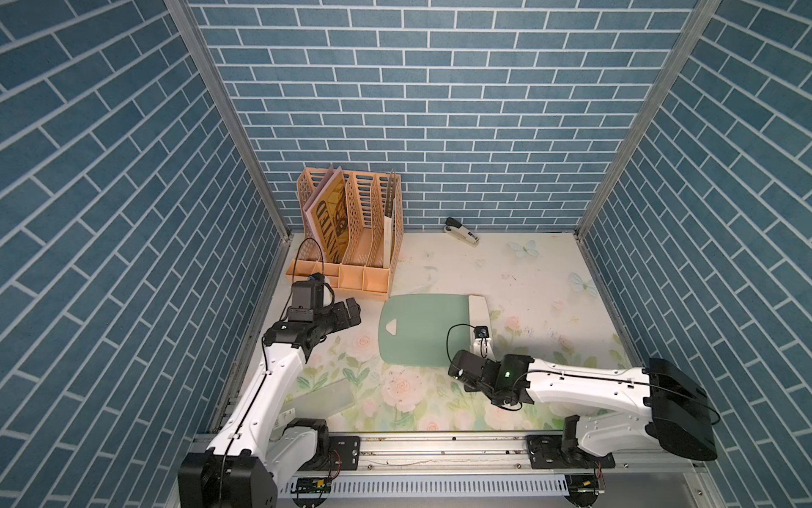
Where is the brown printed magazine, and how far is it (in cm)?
(326, 211), 95.4 cm
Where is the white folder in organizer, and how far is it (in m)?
(387, 219), 0.852 m
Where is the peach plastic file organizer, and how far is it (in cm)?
(360, 270), 99.8 cm
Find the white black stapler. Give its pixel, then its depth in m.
(452, 227), 1.197 m
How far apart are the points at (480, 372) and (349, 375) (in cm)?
42.6
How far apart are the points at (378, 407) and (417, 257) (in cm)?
53.0
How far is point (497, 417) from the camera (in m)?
0.811
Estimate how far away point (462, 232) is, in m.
1.192
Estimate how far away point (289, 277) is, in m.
1.001
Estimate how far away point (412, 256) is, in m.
1.156
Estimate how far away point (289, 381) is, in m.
0.515
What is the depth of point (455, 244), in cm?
120.3
